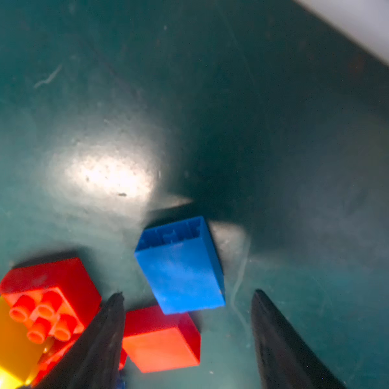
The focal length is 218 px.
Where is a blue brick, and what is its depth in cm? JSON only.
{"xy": [180, 266], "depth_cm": 9.5}
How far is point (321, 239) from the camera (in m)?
0.103
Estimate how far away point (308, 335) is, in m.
0.130
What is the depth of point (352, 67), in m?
0.075
